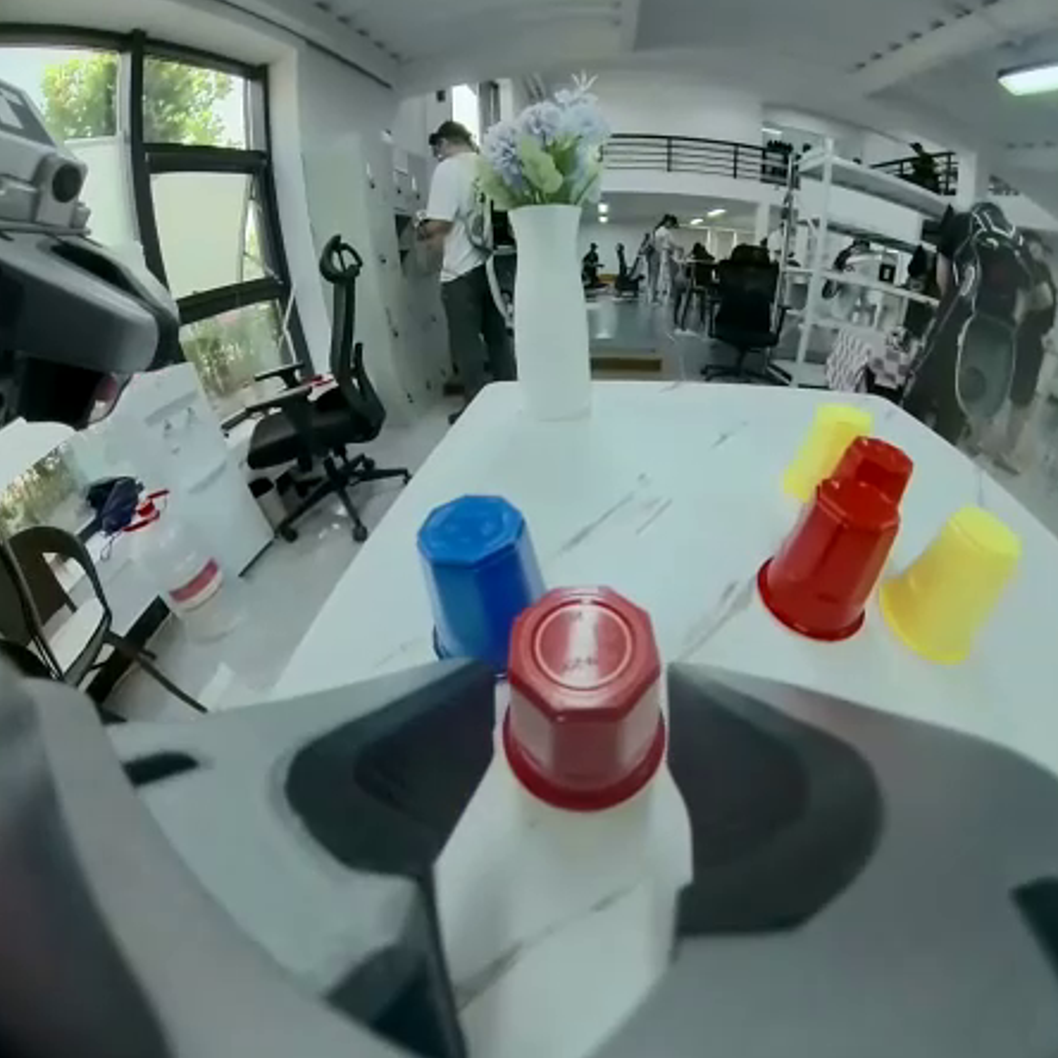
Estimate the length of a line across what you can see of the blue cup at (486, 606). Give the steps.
Real size: about 8.6 cm
Endpoints: (468, 497), (498, 671)
Size in pixels = sqrt((498 - 468)^2 + (671 - 497)^2) = 177 px
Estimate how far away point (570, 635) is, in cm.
10.6
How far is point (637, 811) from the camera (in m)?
0.121
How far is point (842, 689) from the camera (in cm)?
15.5
